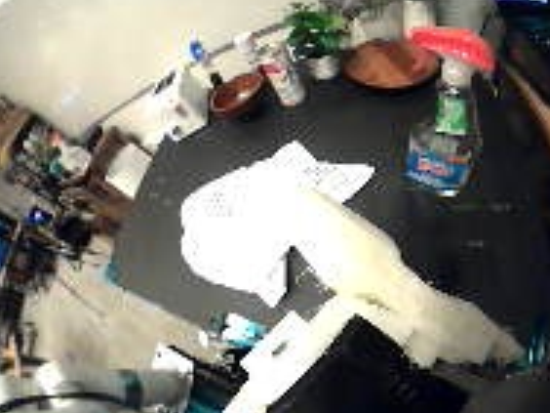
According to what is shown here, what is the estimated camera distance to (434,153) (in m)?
0.276

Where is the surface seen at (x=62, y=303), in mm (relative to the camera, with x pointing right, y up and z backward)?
(-2681, -1340, -1943)

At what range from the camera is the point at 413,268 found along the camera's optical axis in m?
0.325

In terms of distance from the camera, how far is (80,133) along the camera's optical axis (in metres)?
1.410

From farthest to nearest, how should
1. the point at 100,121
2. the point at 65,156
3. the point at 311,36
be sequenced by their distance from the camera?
1. the point at 100,121
2. the point at 65,156
3. the point at 311,36

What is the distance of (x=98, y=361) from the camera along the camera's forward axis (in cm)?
135.0

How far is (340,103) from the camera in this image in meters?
0.546

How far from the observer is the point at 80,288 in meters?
1.919

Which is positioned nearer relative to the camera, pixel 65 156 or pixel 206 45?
pixel 206 45

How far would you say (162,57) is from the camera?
32.78 inches

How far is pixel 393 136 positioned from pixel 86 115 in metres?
1.911

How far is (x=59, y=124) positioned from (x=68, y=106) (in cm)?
38.9

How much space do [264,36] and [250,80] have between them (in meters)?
0.255

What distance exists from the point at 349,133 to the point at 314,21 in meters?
0.302

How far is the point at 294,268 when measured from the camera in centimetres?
40.9

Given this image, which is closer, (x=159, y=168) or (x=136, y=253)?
(x=136, y=253)

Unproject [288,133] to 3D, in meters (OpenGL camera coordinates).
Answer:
(0.038, 0.194, -0.573)

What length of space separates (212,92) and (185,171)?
444 millimetres

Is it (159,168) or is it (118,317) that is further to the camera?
(118,317)

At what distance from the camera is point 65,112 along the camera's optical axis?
1.189 m

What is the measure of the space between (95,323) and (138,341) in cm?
76.1

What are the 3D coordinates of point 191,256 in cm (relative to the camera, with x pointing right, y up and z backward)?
(-18.5, -11.5, -47.2)

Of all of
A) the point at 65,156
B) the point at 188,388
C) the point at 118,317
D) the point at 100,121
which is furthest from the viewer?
the point at 118,317
